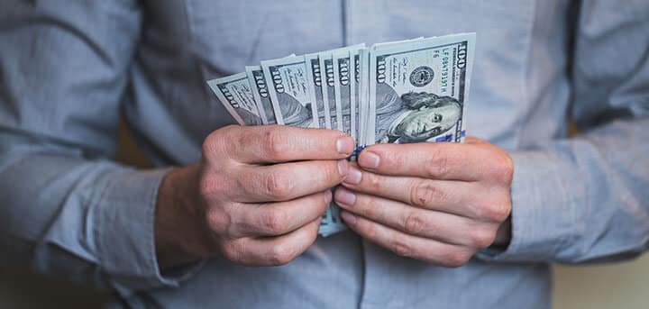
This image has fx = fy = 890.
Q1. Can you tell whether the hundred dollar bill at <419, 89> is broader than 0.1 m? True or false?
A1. False.

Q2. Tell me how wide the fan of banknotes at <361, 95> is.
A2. My estimate is 0.156 m.

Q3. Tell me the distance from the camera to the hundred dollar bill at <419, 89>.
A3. It's roughly 0.573 m from the lens.

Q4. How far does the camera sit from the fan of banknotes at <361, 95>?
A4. The fan of banknotes at <361, 95> sits about 0.566 m away.

